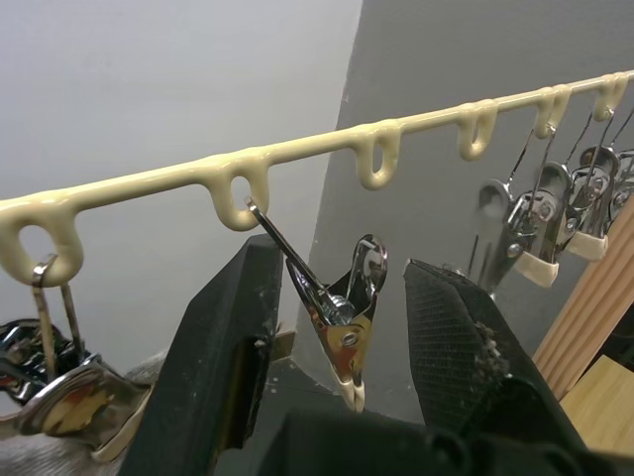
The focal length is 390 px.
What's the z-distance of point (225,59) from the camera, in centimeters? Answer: Somewhere near 63 cm.
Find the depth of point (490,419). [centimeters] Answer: Looks like 6 cm.
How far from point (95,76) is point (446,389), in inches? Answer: Roughly 25 in in a straight line.
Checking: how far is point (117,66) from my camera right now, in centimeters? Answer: That's 55 cm.
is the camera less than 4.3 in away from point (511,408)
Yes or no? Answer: Yes
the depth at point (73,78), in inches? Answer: Somewhere near 21 in.
